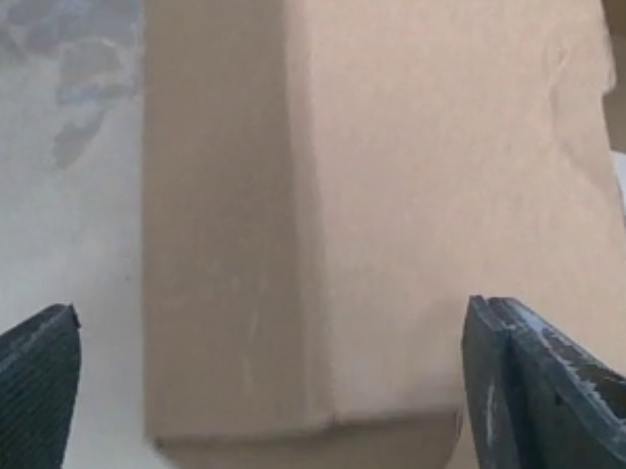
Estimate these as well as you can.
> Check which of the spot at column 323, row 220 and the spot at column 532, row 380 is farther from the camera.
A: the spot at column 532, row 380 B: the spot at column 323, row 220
B
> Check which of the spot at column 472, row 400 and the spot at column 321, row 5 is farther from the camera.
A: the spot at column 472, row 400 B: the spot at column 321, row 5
B
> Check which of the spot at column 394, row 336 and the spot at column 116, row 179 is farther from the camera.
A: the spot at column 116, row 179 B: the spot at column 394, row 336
A
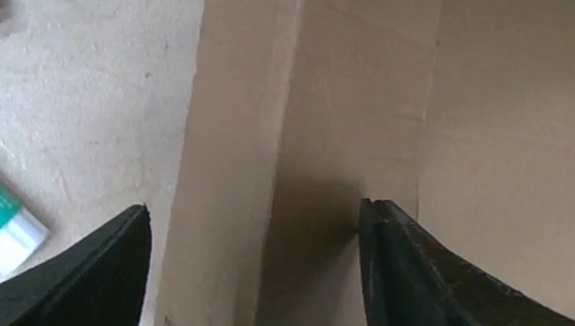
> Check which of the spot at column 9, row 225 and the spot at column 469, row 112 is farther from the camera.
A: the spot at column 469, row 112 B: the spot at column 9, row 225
A
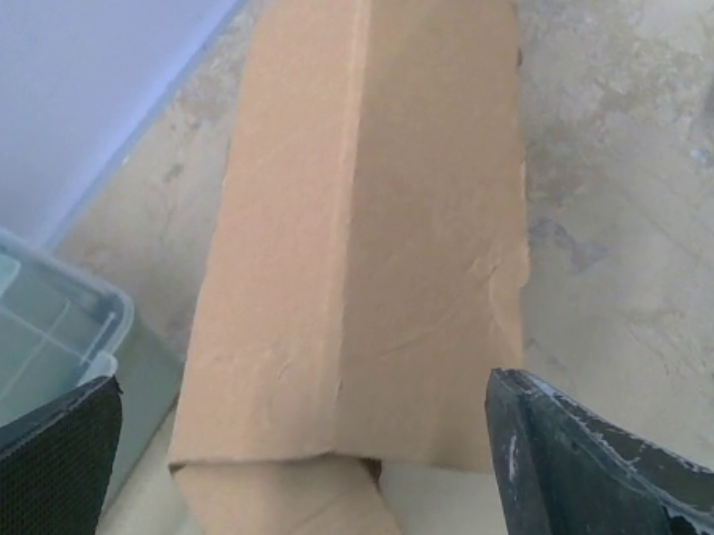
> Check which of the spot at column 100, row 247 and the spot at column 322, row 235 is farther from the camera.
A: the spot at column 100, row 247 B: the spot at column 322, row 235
A
